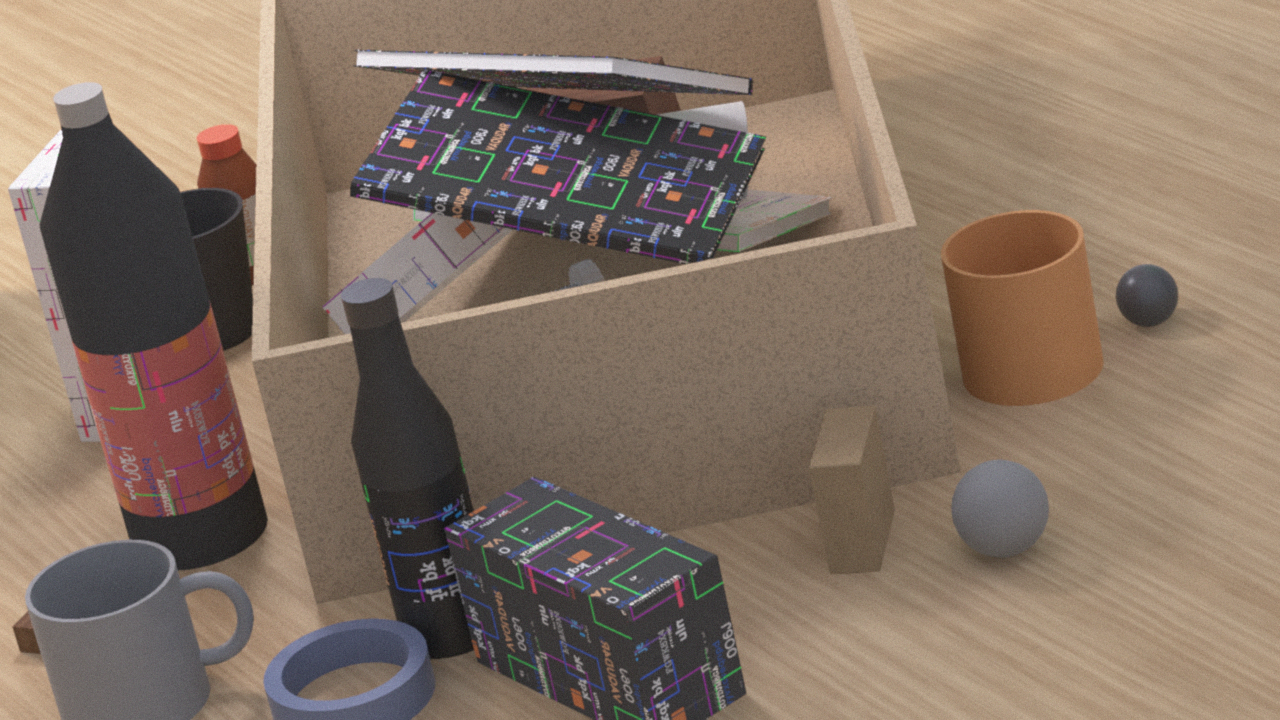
pixel <833, 99> vs the mug @ <1022, 307> closest:
The mug @ <1022, 307>.
camera depth of the book @ <561, 168>:
2.66 m.
lens-to-bottle @ <147, 341> distance:
2.52 m.
pixel <819, 130> depth:
2.98 m.
nearer of pixel <767, 71> and the ball @ <1000, 508>:
The ball @ <1000, 508>.
range to pixel <511, 190>:
2.63 m.
pixel <832, 521> distance to camera:
2.42 m.
